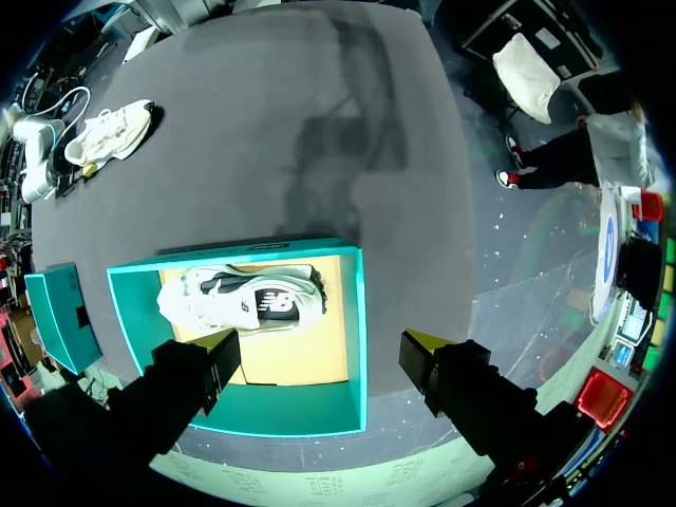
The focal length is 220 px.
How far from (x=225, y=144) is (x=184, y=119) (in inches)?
5.00

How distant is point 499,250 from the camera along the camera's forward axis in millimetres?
1201

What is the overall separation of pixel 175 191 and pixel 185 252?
0.389 feet

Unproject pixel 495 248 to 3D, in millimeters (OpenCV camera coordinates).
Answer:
(1109, -26, 1196)

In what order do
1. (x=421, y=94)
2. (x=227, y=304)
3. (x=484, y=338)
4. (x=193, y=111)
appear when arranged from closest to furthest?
(x=227, y=304) → (x=193, y=111) → (x=421, y=94) → (x=484, y=338)

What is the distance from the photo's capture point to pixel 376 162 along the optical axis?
35.8 cm

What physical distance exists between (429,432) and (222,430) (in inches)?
77.29

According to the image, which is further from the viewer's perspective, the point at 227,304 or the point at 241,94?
the point at 241,94

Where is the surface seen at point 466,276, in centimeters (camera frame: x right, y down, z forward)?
(28.4, 4.9, 40.3)

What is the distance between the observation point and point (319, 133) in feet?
1.129

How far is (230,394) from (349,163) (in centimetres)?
49.5

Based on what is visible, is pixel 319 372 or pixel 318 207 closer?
pixel 318 207

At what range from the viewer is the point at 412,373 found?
0.091 meters

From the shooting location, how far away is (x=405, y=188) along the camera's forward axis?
36.8 centimetres

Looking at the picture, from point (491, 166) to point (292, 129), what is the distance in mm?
1437

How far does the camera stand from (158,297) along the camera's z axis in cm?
29.5

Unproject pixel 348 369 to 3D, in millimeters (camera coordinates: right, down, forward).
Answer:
(34, 221, 383)

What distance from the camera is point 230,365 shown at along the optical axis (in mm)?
94

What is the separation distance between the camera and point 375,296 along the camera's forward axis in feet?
1.275

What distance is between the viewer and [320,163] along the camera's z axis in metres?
0.352

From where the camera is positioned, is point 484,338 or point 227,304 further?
point 484,338

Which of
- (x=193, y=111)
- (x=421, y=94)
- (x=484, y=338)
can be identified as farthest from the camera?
(x=484, y=338)

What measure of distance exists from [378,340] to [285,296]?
0.672ft
